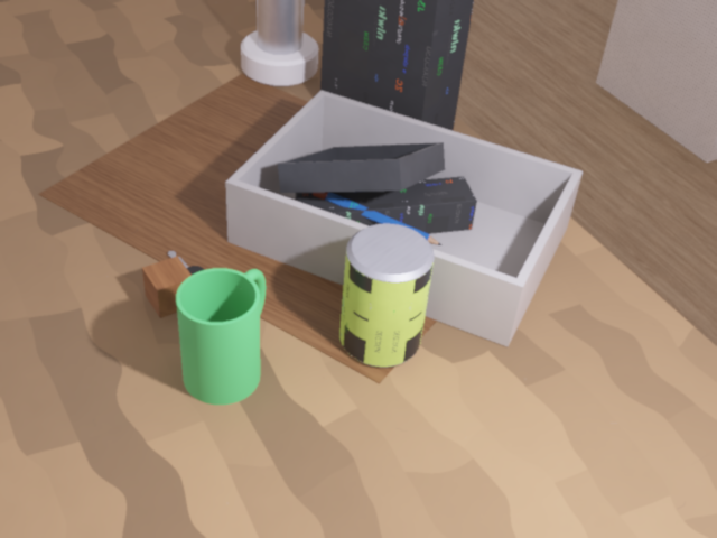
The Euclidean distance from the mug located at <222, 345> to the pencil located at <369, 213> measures 9.9 inches.
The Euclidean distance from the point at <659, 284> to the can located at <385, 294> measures 60.3 inches.
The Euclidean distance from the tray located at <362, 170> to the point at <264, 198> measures 3.8 inches.
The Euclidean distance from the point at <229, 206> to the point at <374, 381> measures 9.2 inches.
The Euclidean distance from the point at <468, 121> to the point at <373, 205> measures 68.5 inches.
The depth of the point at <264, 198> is 34.3 inches.
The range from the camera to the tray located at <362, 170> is 33.8 inches.
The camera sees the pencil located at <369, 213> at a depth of 36.1 inches.
